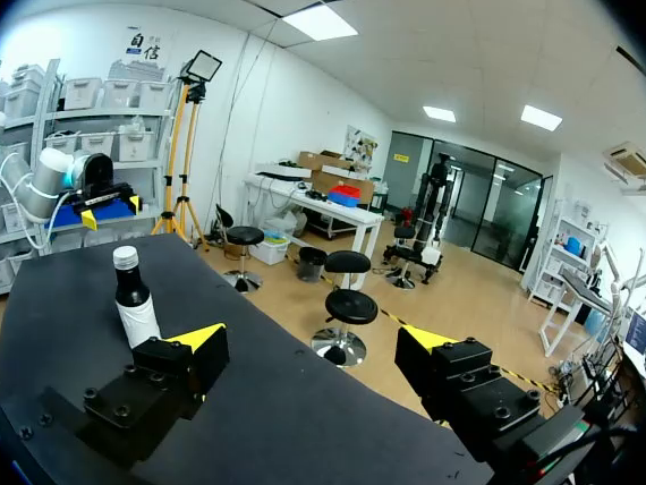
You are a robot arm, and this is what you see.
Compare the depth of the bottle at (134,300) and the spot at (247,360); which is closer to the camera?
bottle at (134,300)
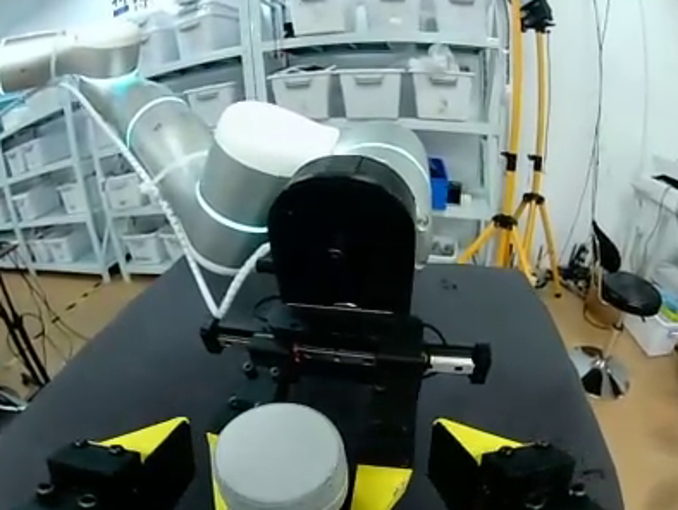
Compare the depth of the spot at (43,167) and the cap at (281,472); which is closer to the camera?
cap at (281,472)
